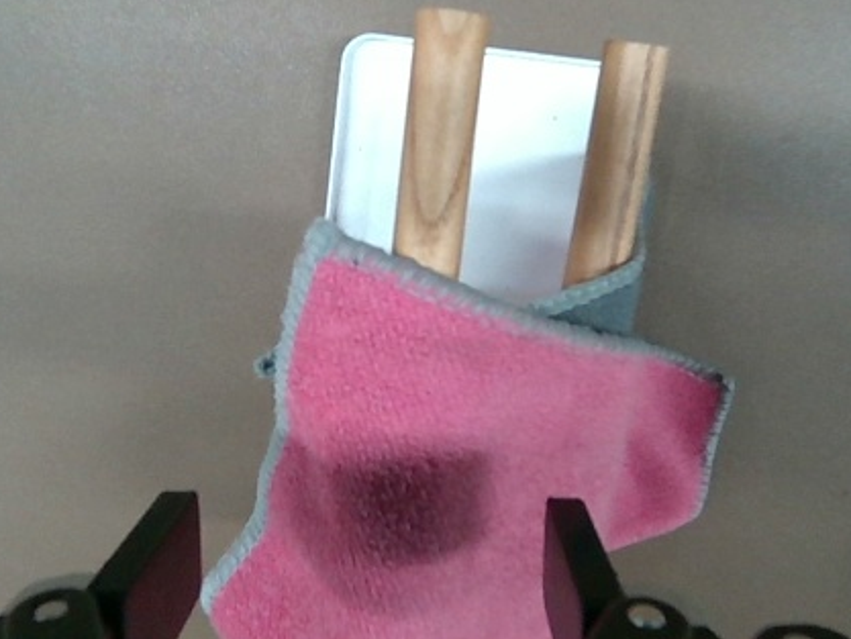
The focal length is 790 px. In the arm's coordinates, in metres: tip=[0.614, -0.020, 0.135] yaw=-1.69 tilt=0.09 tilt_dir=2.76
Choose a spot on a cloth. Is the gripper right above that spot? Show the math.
Cloth: pixel (376, 605)
Where the gripper would land: (373, 538)
Offset right in the picture ≈ 0.000 m
Offset up in the picture ≈ -0.019 m
Picture right, in the arm's axes = (cos(yaw), sin(yaw)) = (cos(-1.69), sin(-1.69)) = (-0.119, -0.993)
Picture up, in the arm's axes = (-sin(yaw), cos(yaw)) = (0.993, -0.119)
Move = offset right × picture right + offset up × picture up = 0.000 × (-0.119, -0.993) + (-0.019) × (0.993, -0.119) = (-0.019, 0.002) m
Goal = tip + move = (0.614, -0.020) + (-0.019, 0.002) = (0.595, -0.018) m
Distance to move = √((-0.019)² + 0.002²) = 0.019 m
Lined up (within 0.02 m)? 0.019 < 0.02, so yes
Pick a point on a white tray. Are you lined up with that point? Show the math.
White tray: pixel (539, 96)
Where the gripper would land: (373, 538)
Offset right in the picture ≈ 0.050 m
Offset up in the picture ≈ 0.096 m
Picture right, in the arm's axes = (cos(yaw), sin(yaw)) = (cos(-1.69), sin(-1.69)) = (-0.119, -0.993)
Picture up, in the arm's axes = (-sin(yaw), cos(yaw)) = (0.993, -0.119)
Move = offset right × picture right + offset up × picture up = 0.050 × (-0.119, -0.993) + 0.096 × (0.993, -0.119) = (0.089, -0.061) m
Goal = tip + move = (0.614, -0.020) + (0.089, -0.061) = (0.703, -0.081) m
Distance to move = √(0.089² + (-0.061)²) = 0.108 m
Lined up (within 0.02 m)? 0.108 ≥ 0.02, so no
